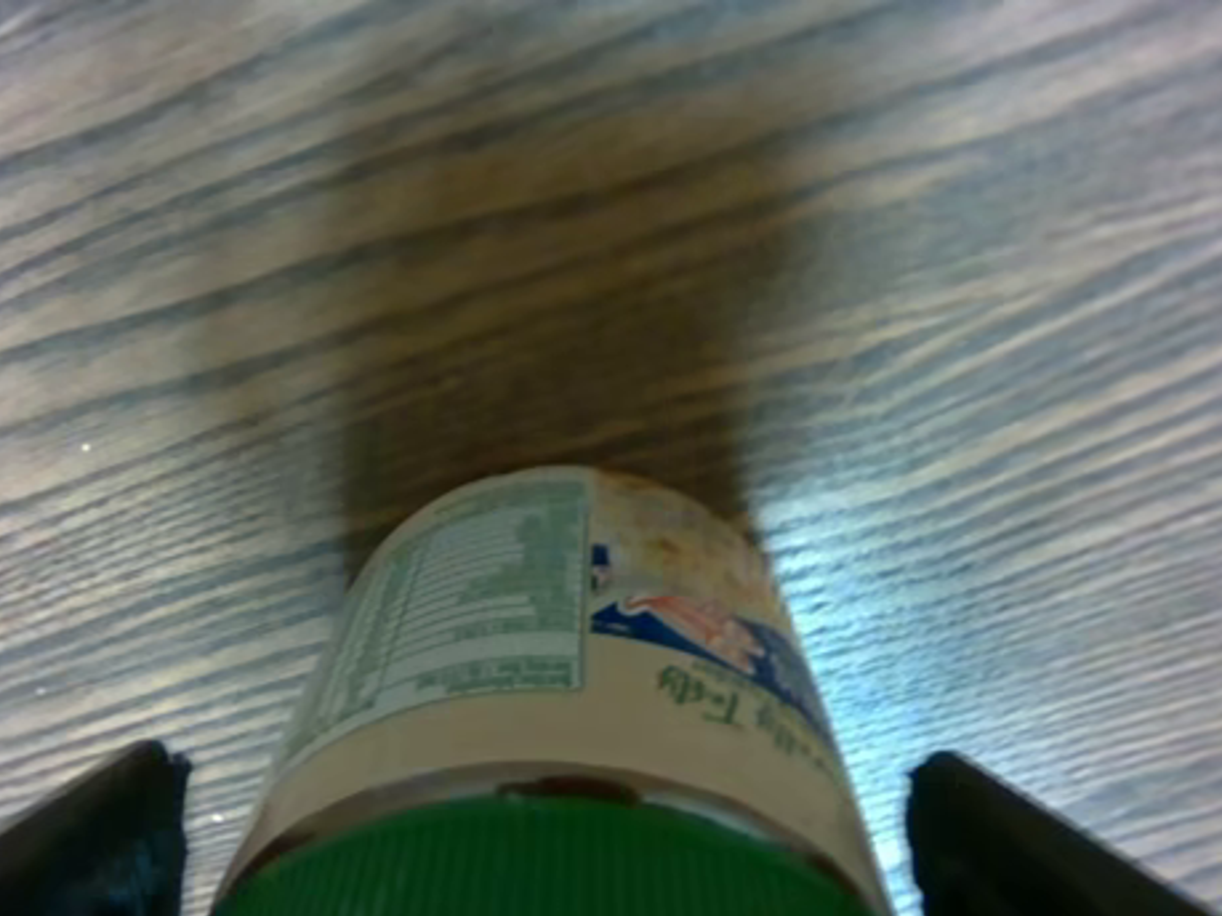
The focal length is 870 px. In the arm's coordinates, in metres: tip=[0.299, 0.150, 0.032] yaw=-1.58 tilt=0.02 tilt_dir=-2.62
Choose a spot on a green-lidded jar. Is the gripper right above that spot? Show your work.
Green-lidded jar: at (557, 789)
Spot straight below the gripper: (567, 593)
Gap right in the image ≈ -0.001 m
Gap up in the image ≈ 0.023 m (measured parallel to the ground, though from here the point appears below the landing spot)
Image right, in the arm's axes = (cos(yaw), sin(yaw)) = (cos(-1.58), sin(-1.58)) = (-0.009, -1.000)
Image up, in the arm's axes = (-sin(yaw), cos(yaw)) = (1.000, -0.009)
Move = gap right · image right + gap up · image up = -0.001 · (-0.009, -1.000) + 0.023 · (1.000, -0.009) = (0.023, 0.001) m
Goal = tip + move = (0.299, 0.150) + (0.023, 0.001) = (0.322, 0.151) m
Distance to move = √(0.023² + 0.001²) = 0.023 m
Lined up (within 0.02 m)? 0.023 ≥ 0.02, so no
